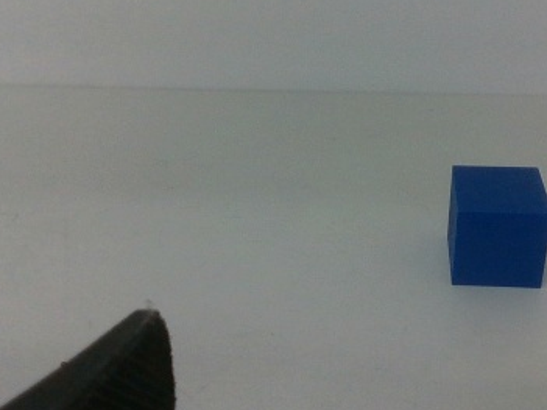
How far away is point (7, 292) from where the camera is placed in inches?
16.18

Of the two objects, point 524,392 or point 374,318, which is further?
point 374,318

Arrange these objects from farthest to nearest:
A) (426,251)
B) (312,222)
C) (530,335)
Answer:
(312,222)
(426,251)
(530,335)

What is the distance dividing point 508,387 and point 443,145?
24.8 cm

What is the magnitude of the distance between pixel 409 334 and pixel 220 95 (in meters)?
0.335

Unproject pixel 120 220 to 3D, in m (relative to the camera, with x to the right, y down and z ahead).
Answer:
(-0.097, 0.010, 0.468)

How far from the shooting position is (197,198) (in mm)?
486

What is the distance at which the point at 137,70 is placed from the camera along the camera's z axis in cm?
66.2

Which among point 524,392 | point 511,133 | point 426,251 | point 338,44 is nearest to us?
point 524,392

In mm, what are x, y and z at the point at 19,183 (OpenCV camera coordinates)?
(-175, -16, 513)

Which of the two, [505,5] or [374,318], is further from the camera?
[505,5]

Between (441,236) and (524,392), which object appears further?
(441,236)

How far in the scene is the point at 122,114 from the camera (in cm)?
60.2

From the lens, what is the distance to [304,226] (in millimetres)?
452

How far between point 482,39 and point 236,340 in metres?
0.368

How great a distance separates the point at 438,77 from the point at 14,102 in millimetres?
367

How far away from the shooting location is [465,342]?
1.171ft

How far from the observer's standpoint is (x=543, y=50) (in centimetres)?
59.0

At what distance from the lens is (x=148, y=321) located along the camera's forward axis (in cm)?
11.2

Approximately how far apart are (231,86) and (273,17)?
0.078m

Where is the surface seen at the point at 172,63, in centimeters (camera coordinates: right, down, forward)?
(-9.2, -13.0, 65.3)

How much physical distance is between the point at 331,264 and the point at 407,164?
0.133m

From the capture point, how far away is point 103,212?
0.476m
